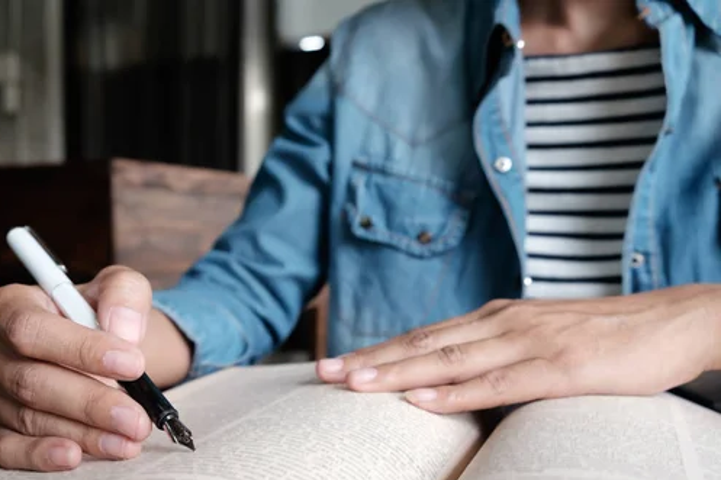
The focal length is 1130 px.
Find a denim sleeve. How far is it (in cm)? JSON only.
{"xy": [263, 247], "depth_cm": 86.7}
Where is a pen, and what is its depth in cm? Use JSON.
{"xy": [89, 319], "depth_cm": 58.8}
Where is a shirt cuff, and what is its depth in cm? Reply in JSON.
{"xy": [205, 329], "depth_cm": 74.2}
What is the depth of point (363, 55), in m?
0.922
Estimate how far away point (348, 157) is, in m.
0.907
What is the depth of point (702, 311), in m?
0.640
